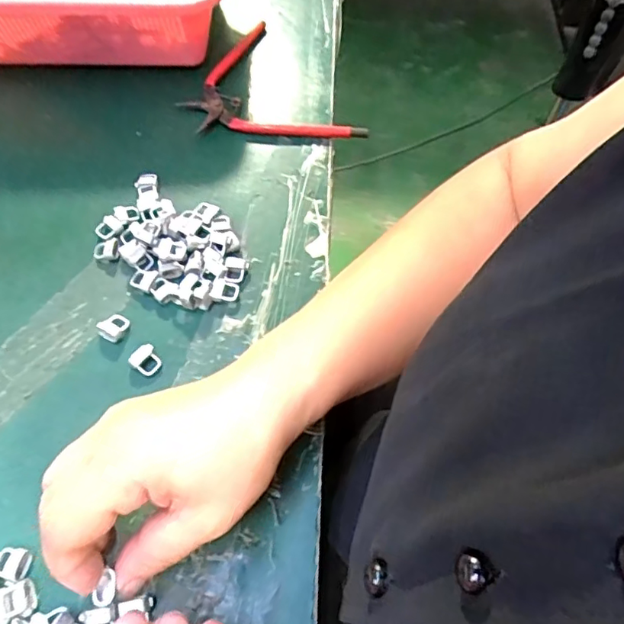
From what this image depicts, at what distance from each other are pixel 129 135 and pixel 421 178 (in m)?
1.128

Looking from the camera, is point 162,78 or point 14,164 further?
point 162,78

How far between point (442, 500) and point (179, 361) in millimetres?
201

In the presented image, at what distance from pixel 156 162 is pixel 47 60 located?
0.143m

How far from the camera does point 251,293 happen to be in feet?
1.156

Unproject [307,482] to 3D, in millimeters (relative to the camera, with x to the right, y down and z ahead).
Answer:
(-3, 93, 293)

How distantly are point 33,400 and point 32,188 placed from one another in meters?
0.167

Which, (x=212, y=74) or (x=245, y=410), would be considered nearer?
(x=245, y=410)

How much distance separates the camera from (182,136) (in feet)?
1.376

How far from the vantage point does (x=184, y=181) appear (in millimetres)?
399

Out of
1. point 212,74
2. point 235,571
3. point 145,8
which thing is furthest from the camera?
point 212,74

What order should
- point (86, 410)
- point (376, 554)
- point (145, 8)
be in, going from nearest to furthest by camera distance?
1. point (376, 554)
2. point (86, 410)
3. point (145, 8)

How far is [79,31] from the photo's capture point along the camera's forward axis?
413mm

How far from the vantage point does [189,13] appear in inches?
15.67

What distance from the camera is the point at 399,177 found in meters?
1.426

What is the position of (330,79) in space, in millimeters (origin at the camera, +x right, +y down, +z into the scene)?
(16, -194, 451)

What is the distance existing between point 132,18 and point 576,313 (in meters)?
0.387

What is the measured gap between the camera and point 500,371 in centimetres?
17.4

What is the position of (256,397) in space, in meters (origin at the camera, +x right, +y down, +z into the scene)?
(-0.025, 0.038, 0.244)

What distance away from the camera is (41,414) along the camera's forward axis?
12.11 inches

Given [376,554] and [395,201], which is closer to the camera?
[376,554]

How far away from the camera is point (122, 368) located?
12.73 inches

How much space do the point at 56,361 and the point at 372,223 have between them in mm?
1103
